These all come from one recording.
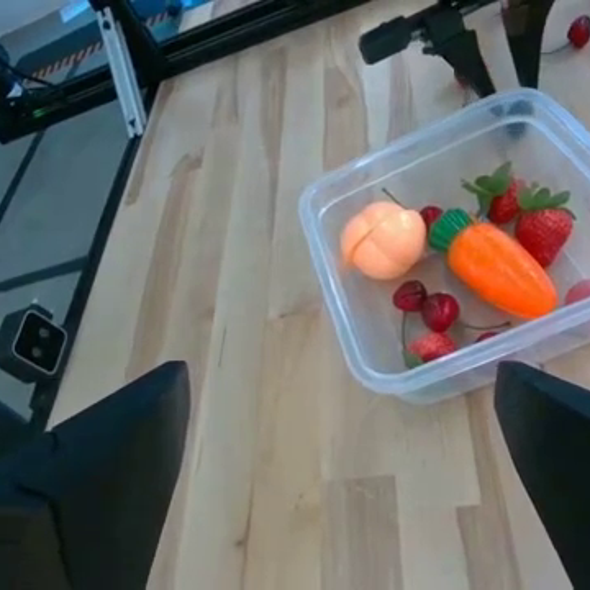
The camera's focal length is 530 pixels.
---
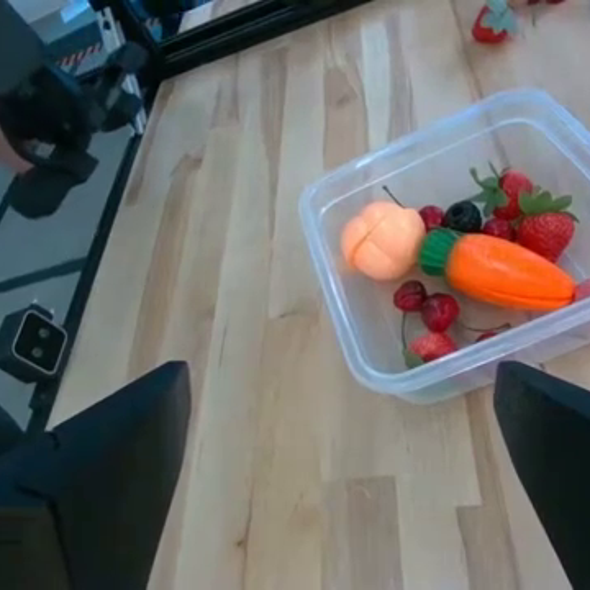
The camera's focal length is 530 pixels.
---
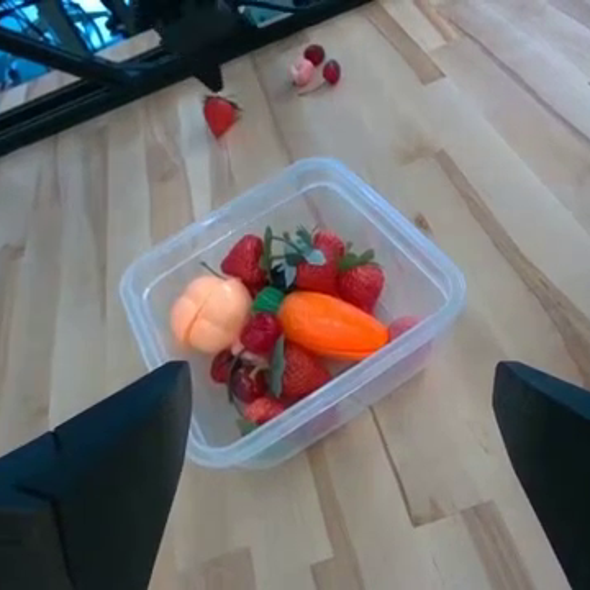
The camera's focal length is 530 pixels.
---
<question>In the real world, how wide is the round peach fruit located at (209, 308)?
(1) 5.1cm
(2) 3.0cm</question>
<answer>1</answer>
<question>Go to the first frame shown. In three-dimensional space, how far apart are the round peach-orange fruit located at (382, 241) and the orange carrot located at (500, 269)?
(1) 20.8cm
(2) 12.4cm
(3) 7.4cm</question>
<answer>3</answer>
